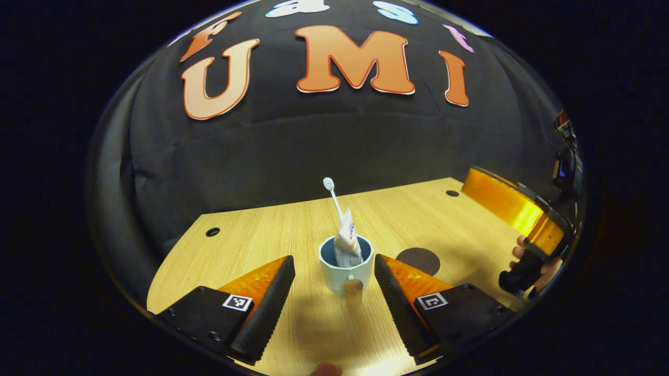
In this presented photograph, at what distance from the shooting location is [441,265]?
28.7 cm

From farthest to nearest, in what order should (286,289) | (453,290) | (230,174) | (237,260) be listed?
(230,174)
(237,260)
(286,289)
(453,290)

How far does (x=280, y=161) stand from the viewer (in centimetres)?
51.9

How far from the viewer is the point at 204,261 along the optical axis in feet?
1.090

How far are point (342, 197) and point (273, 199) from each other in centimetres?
25.8

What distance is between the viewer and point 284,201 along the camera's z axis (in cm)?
59.9

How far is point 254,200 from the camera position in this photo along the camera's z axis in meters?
0.575

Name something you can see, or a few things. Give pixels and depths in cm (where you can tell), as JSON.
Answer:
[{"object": "pale blue ceramic cup", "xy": [346, 272], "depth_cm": 20.5}, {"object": "round dark brown coaster", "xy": [418, 260], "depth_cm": 31.6}, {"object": "white toothbrush", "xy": [333, 198]}]

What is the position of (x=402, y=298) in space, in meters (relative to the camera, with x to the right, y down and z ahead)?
(0.040, 0.071, 0.074)

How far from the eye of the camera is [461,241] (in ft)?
1.117

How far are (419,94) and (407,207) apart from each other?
1.569ft

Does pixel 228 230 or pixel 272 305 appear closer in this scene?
pixel 272 305

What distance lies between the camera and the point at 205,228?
488 millimetres

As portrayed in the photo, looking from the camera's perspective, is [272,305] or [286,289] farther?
[286,289]

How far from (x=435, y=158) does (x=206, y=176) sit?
926 millimetres

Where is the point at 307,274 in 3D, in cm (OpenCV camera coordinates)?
(-5.9, 20.5, 32.0)

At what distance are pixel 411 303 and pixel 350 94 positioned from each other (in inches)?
21.99

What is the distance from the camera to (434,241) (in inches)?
14.39
